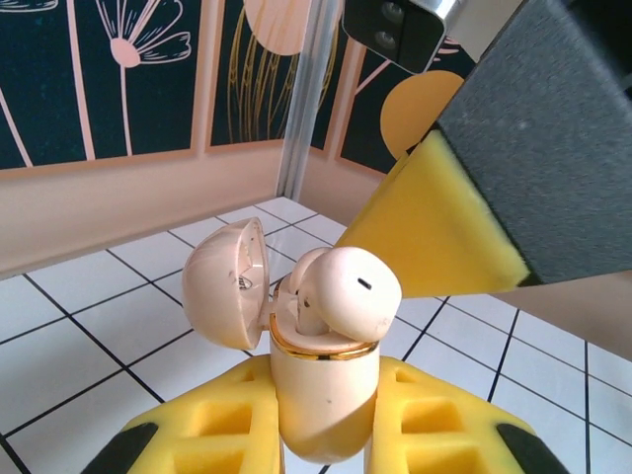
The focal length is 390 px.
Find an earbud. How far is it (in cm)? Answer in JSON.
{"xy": [350, 291], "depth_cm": 6.5}
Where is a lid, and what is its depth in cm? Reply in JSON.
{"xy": [224, 274], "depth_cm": 8.6}
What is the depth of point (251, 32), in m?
0.64
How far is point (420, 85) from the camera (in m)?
0.70
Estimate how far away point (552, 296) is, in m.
0.66
